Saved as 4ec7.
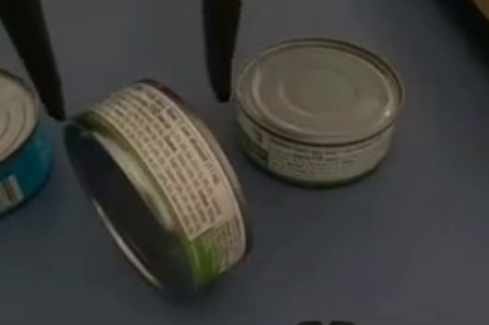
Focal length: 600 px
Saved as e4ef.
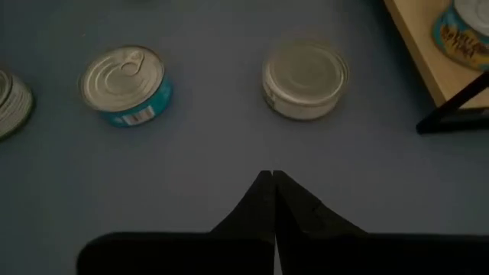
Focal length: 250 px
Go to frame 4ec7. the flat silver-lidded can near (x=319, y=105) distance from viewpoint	0.30 meters
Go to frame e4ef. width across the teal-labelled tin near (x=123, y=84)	0.08 meters
